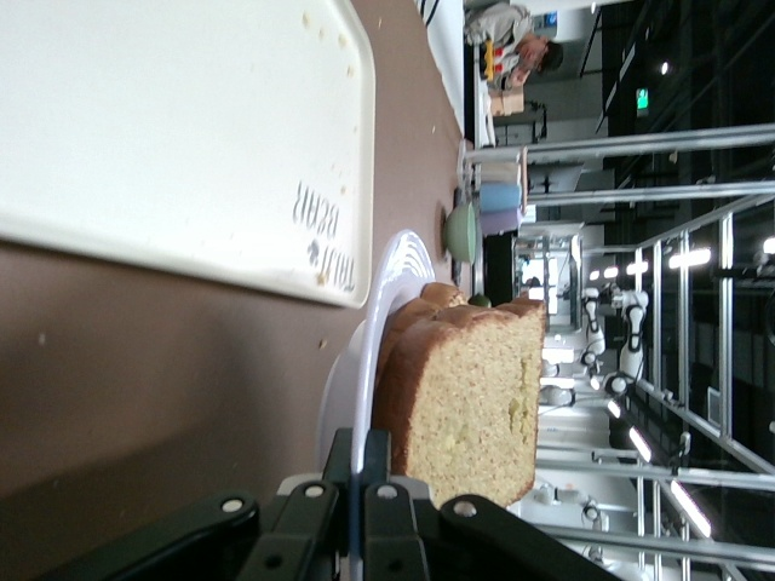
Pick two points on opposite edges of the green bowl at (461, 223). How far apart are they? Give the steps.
True size ≈ 12.0 cm
Edge pixels: (460, 205), (460, 260)
Size in the image = 260 - 205 = 55 px
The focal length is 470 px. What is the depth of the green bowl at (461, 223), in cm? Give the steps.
Distance = focal length · true size / size in the image = 470 · 12.0 / 55 = 102.5 cm
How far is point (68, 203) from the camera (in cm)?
16.4
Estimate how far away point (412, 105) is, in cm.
71.0
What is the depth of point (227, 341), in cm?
25.5
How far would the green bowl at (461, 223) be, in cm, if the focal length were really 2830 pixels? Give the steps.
Distance = focal length · true size / size in the image = 2830 · 12.0 / 55 = 617.5 cm
